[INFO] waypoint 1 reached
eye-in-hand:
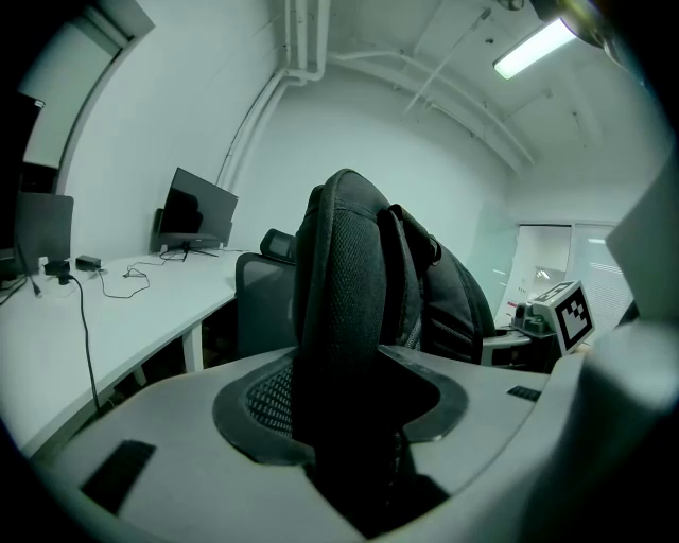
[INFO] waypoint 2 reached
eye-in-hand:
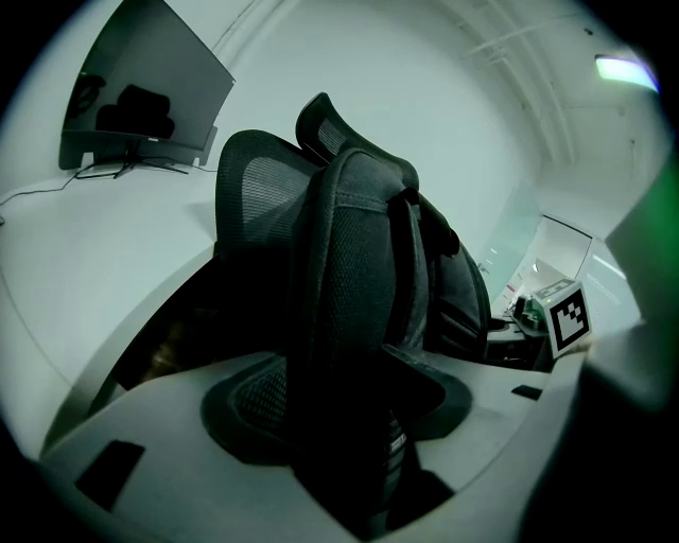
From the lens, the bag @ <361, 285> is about 0.09 meters away.
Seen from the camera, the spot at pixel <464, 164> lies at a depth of 1.27 meters.
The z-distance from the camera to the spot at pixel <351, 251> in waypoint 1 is 0.10 meters.
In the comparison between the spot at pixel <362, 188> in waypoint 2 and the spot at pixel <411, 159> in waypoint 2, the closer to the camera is the spot at pixel <362, 188> in waypoint 2.
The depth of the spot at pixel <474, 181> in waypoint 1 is 2.02 meters.
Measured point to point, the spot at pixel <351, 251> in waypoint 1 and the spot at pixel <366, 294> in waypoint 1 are 0.03 meters apart.
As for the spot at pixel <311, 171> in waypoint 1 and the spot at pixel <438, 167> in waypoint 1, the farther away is the spot at pixel <438, 167> in waypoint 1.
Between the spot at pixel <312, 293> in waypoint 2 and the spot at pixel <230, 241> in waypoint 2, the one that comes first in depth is the spot at pixel <312, 293> in waypoint 2.
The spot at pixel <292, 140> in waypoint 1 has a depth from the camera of 1.48 meters.
